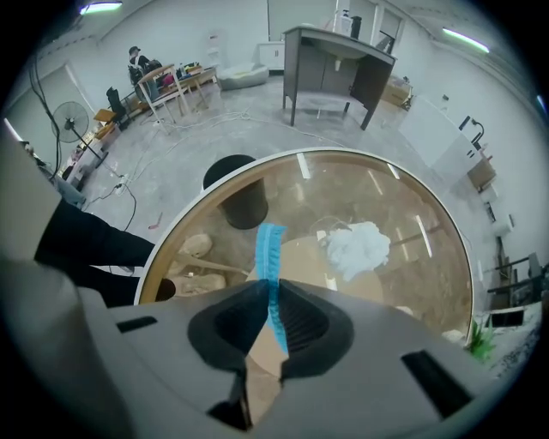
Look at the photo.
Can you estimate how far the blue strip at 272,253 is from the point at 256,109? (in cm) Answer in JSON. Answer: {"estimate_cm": 152.2}
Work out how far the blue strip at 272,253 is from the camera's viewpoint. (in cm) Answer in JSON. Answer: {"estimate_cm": 11.3}
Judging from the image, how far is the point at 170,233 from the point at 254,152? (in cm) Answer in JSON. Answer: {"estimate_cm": 80.6}
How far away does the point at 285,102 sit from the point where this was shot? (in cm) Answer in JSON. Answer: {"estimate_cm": 103.1}
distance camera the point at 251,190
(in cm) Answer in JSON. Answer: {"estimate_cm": 40.5}
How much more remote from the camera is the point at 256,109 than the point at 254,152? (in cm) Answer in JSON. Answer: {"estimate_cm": 30.4}
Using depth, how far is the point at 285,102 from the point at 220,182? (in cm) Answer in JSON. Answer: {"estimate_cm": 141.1}
